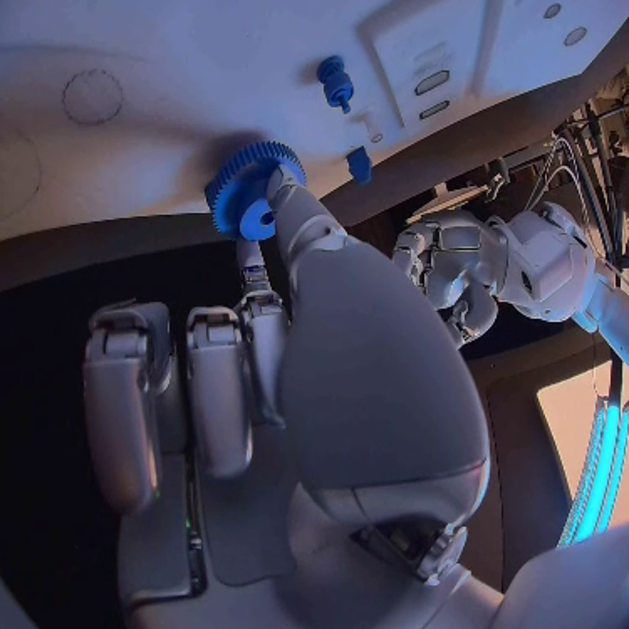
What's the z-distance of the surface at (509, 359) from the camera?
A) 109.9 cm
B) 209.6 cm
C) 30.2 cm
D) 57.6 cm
B
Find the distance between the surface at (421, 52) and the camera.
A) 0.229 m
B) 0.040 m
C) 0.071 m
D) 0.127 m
C
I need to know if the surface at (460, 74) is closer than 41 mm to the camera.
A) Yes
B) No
B
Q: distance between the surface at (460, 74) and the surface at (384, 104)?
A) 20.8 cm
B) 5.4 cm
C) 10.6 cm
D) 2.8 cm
B
